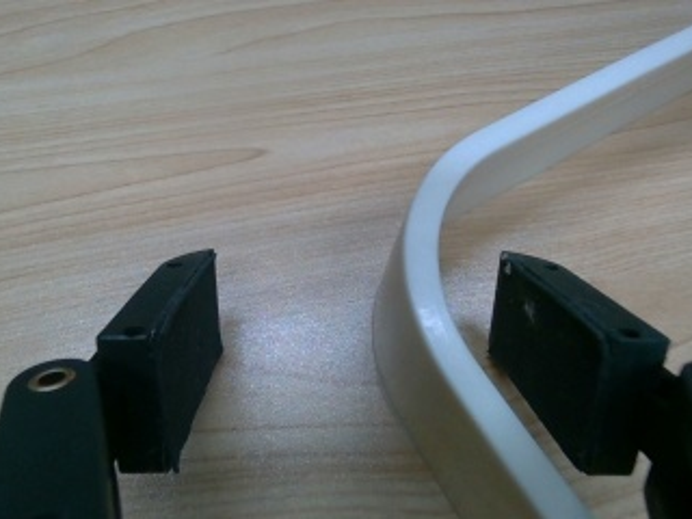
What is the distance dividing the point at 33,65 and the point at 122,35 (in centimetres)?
3.1

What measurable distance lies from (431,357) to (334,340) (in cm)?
4.3

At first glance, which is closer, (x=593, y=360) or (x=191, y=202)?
(x=593, y=360)

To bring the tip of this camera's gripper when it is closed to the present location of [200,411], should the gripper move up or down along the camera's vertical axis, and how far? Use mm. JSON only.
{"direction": "down", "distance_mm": 25}

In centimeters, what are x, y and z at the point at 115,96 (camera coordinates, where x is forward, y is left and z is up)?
(14.1, 7.2, 5.1)

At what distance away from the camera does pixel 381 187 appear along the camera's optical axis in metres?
0.13

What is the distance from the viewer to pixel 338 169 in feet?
0.43

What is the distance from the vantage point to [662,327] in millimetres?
114

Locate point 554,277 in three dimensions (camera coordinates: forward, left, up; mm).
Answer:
(82, -35, -3)

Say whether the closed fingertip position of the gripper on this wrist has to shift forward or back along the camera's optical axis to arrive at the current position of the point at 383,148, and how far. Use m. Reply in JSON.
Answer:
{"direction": "forward", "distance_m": 0.023}

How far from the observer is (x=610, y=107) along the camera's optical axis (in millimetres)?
109

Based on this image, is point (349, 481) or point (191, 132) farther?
point (191, 132)

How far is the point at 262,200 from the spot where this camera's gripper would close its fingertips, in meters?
0.04

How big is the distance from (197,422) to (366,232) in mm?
61

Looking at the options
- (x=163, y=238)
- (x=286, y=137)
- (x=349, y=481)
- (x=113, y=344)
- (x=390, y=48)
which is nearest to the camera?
(x=113, y=344)

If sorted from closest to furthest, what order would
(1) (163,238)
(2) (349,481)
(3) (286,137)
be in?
(2) (349,481)
(1) (163,238)
(3) (286,137)

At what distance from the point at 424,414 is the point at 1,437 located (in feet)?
0.19

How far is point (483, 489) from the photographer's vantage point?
0.07 meters

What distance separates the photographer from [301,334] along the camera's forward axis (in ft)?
0.35

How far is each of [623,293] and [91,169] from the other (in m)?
0.14

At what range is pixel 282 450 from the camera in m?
0.09

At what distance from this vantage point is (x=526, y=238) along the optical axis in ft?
0.41

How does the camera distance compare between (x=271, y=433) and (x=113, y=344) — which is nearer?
(x=113, y=344)

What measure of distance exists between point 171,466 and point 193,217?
6.9 centimetres

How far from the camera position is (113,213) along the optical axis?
0.393ft

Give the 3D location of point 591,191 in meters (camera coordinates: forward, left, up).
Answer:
(0.134, -0.067, 0.019)

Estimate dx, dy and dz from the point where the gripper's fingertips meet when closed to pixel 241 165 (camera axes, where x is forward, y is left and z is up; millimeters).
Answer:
(17, 30, 34)
